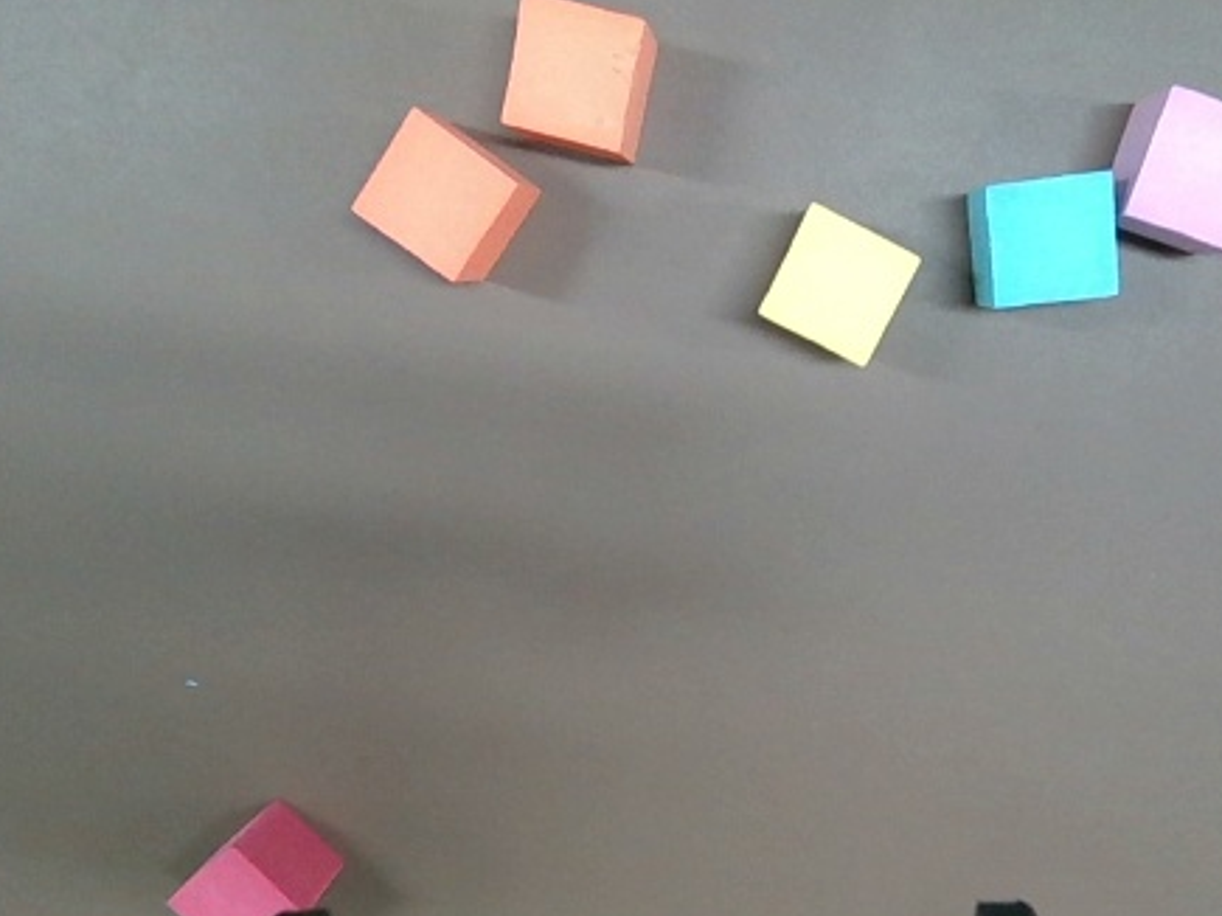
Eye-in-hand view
Swinging the camera left or right: which one points it more away from the pink block at (1195, 155)? Answer: Left.
Scanning the image column by column from right to left, which do you reach first, the light blue block at (1040, 231) or the orange block at (453, 203)? Answer: The light blue block.
In Hebrew reading order, which of the pink block at (1195, 155) or the orange block at (453, 203) would be read last? Answer: The orange block.
For a grab at the centre of this view, which way should the robot correct to get the yellow cube at (832, 296), right or left? Answer: Right.
